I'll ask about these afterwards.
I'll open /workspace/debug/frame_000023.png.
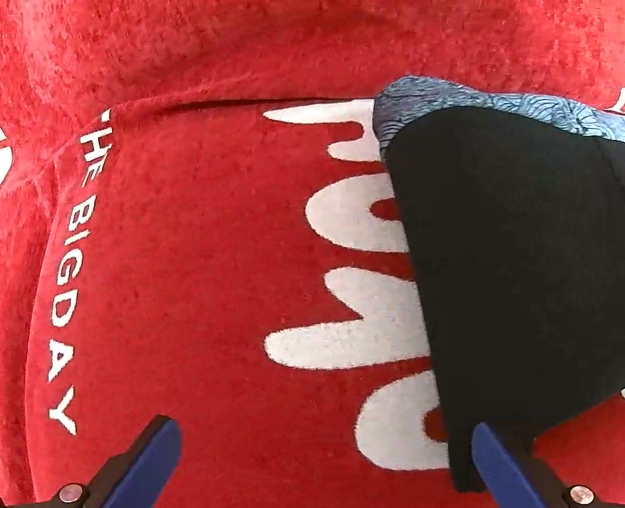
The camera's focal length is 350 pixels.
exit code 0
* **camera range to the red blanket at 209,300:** 206 millimeters.
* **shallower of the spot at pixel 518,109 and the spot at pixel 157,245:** The spot at pixel 518,109.
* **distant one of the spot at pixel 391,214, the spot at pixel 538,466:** The spot at pixel 391,214.
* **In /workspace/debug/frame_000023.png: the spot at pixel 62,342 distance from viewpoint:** 205 millimeters.
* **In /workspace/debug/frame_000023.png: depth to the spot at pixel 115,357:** 195 millimeters.
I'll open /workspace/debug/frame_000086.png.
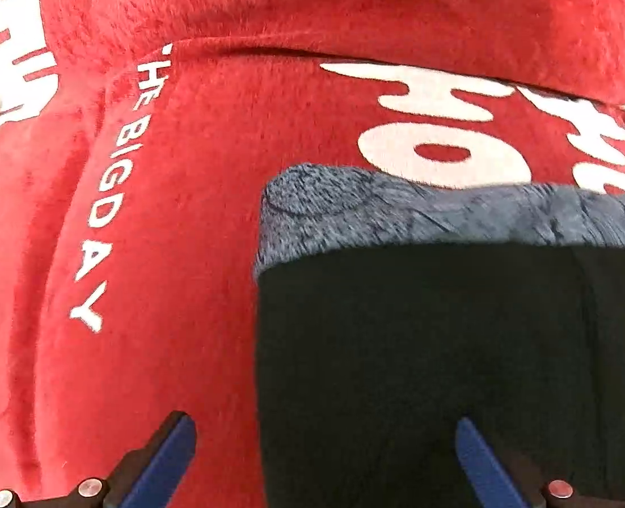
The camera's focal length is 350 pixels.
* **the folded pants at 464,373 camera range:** 123 millimeters.
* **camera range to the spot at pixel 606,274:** 141 millimeters.
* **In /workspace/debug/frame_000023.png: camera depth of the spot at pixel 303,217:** 225 millimeters.
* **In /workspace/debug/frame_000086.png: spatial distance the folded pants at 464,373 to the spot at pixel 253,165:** 179 millimeters.
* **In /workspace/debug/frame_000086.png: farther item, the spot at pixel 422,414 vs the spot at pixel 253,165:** The spot at pixel 253,165.
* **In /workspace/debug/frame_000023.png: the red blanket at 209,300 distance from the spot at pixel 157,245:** 60 millimeters.
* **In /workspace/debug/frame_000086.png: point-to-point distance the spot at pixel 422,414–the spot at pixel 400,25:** 276 millimeters.
